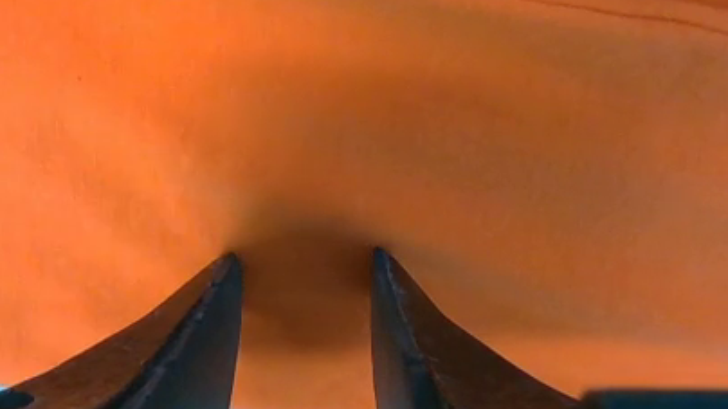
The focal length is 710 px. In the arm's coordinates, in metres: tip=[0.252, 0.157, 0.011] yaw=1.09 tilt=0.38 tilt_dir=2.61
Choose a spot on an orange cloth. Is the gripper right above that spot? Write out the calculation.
Orange cloth: pixel (532, 26)
Spot straight below the gripper: (302, 270)
Offset right in the picture: about 0.042 m
Offset up in the picture: about 0.052 m
Picture right, in the arm's axes = (cos(yaw), sin(yaw)) = (cos(1.09), sin(1.09)) = (0.462, 0.887)
Picture up, in the arm's axes = (-sin(yaw), cos(yaw)) = (-0.887, 0.462)
Move = offset right * picture right + offset up * picture up = 0.042 * (0.462, 0.887) + 0.052 * (-0.887, 0.462) = (-0.027, 0.061) m
Goal = tip + move = (0.252, 0.157) + (-0.027, 0.061) = (0.225, 0.218) m
Distance to move = sqrt((-0.027)^2 + 0.061^2) = 0.067 m
Lined up (within 0.02 m)? 0.067 >= 0.02, so no
